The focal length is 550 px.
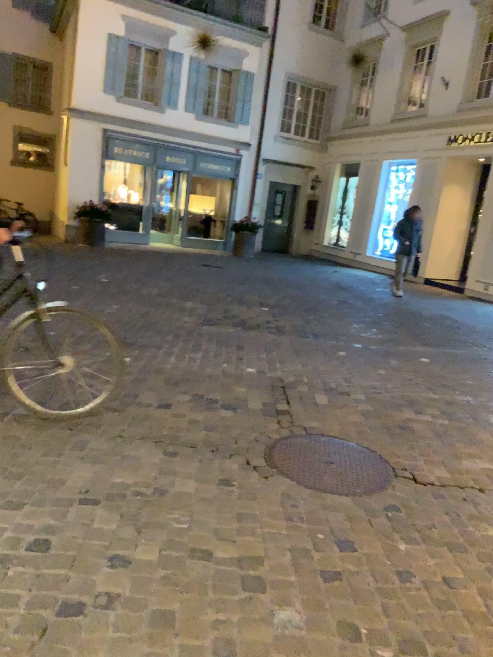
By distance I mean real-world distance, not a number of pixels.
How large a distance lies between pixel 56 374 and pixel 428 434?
252cm

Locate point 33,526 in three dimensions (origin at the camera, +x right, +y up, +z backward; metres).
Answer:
(-0.83, -0.80, -2.13)

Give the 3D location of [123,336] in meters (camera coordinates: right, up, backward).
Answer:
(-1.11, -0.14, -4.98)

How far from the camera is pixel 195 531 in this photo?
2256 mm

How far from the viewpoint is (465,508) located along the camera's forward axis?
108 inches

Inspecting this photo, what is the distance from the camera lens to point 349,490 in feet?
9.14

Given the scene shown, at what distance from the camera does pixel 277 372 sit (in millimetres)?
4531

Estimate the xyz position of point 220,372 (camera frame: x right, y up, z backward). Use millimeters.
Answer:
(-196, -404, -4355)

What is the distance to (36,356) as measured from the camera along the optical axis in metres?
3.95

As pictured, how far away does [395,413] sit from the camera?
3941mm

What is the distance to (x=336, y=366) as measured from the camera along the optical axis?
16.0 feet

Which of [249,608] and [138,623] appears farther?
[249,608]

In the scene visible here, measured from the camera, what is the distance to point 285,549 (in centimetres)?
222

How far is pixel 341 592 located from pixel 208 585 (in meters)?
0.49

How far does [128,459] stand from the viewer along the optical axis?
2816 millimetres

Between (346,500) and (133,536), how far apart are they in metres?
1.07

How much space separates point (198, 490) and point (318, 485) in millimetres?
636

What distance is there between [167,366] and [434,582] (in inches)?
104

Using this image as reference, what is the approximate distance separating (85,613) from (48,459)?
111cm
